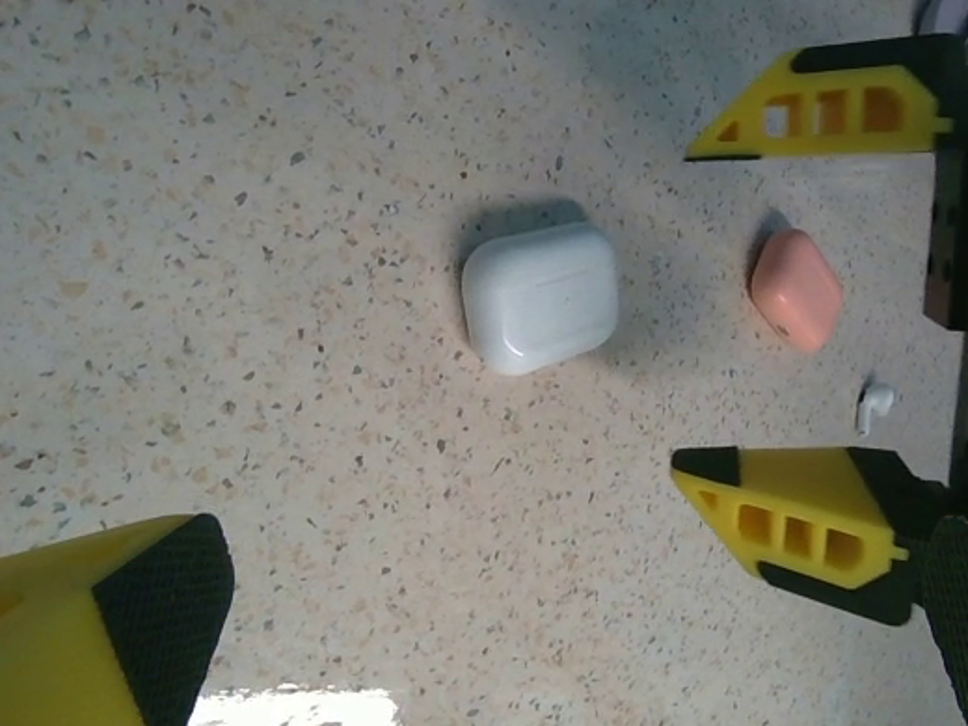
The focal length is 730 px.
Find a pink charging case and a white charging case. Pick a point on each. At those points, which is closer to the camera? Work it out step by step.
Pink charging case: at (795, 291), depth ≈ 33.1 cm
White charging case: at (538, 289), depth ≈ 22.6 cm
Comparison: 22.6 < 33.1
Closer: white charging case
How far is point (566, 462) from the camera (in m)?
0.266
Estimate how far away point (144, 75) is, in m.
0.170
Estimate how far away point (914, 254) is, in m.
0.468
